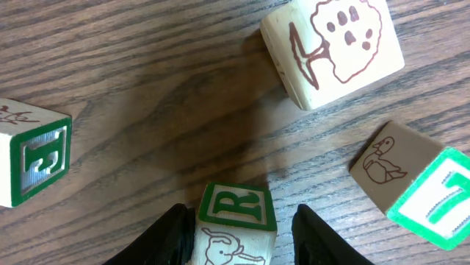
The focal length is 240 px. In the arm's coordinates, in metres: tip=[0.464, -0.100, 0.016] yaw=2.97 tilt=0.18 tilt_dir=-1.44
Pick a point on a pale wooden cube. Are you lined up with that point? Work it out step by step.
Pale wooden cube: pixel (410, 172)
Spot straight below the gripper: (233, 217)
Gap right in the image ≈ 0.059 m
Gap up in the image ≈ 0.027 m
Image right, in the arm's axes = (cos(yaw), sin(yaw)) = (cos(2.97), sin(2.97)) = (-0.985, 0.171)
Image up, in the arm's axes = (-sin(yaw), cos(yaw)) = (-0.171, -0.985)
Move = gap right * image right + gap up * image up = 0.059 * (-0.985, 0.171) + 0.027 * (-0.171, -0.985) = (-0.063, -0.017) m
Goal = tip + move = (0.464, -0.100) + (-0.063, -0.017) = (0.401, -0.117) m
Distance to move = sqrt((-0.063)^2 + (-0.017)^2) = 0.065 m
Lined up (within 0.02 m)? 0.065 >= 0.02, so no
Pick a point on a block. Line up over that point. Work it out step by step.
Block: pixel (34, 127)
Spot straight below the gripper: (233, 217)
Gap right in the image ≈ -0.074 m
Gap up in the image ≈ 0.036 m
Image right, in the arm's axes = (cos(yaw), sin(yaw)) = (cos(2.97), sin(2.97)) = (-0.985, 0.171)
Image up, in the arm's axes = (-sin(yaw), cos(yaw)) = (-0.171, -0.985)
Move = gap right * image right + gap up * image up = -0.074 * (-0.985, 0.171) + 0.036 * (-0.171, -0.985) = (0.067, -0.048) m
Goal = tip + move = (0.464, -0.100) + (0.067, -0.048) = (0.531, -0.148) m
Distance to move = sqrt(0.067^2 + (-0.048)^2) = 0.082 m
Already lined up (within 0.02 m)? 0.082 >= 0.02, so no
